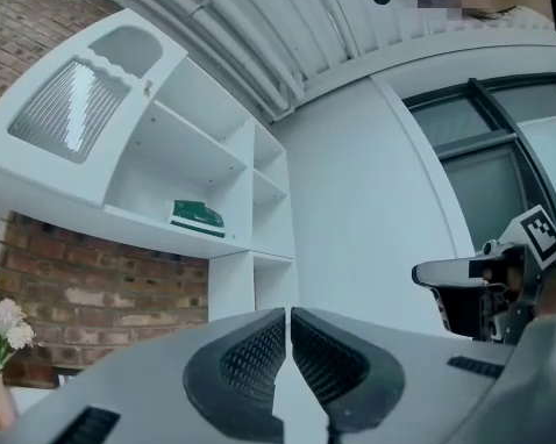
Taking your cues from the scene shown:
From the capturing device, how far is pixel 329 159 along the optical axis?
114.9cm

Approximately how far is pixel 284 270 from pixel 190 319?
439 millimetres

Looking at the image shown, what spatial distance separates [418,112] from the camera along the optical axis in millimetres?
1197

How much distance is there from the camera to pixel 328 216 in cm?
103.2

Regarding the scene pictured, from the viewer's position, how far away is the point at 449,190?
2.214 ft

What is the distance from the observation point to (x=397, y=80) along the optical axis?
3.529ft

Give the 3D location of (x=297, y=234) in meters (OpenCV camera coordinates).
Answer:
(0.123, 0.079, 1.122)

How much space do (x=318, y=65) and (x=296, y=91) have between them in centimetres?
48.5

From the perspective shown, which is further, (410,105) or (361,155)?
(410,105)

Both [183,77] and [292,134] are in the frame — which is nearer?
[183,77]

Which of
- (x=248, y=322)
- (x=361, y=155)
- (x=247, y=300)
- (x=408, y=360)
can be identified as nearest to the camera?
(x=408, y=360)

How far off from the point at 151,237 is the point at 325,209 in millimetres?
907

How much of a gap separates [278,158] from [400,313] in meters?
1.041

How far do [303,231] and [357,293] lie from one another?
0.490m

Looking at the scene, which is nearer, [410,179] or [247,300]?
[247,300]

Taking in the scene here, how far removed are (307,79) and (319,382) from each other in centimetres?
198.7

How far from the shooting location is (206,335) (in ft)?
0.226

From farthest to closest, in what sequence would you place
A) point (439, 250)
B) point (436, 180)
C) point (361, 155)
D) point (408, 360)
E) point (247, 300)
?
point (361, 155)
point (436, 180)
point (439, 250)
point (247, 300)
point (408, 360)

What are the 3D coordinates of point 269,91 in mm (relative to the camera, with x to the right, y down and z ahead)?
(-79, -996, 1164)

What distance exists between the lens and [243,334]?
0.233 feet

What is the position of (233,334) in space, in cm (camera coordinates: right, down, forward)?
(-2.1, 5.0, 7.0)

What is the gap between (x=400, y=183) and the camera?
84.4 centimetres

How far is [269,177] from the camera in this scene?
979 millimetres
